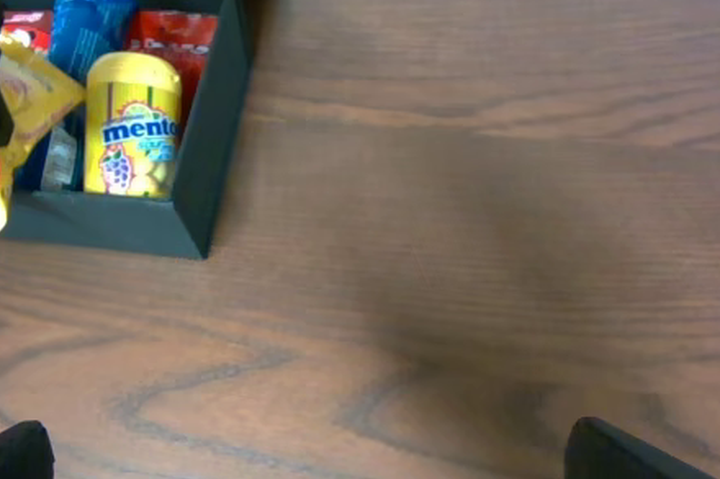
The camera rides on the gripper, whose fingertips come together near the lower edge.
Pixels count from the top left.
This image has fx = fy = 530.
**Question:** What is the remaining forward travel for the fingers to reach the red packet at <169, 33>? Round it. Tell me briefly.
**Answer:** 35 centimeters more.

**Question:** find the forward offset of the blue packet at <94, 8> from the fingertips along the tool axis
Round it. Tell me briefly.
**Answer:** 33 centimeters from the fingertips.

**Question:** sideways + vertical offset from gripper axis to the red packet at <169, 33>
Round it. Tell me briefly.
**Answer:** You'd move 10 centimeters to the left and 7 centimeters up.

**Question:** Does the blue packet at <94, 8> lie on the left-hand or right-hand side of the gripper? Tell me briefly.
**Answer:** Left, that's it.

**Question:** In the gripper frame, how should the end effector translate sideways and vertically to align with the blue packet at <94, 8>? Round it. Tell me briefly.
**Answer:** You'd move 15 centimeters to the left and 8 centimeters up.

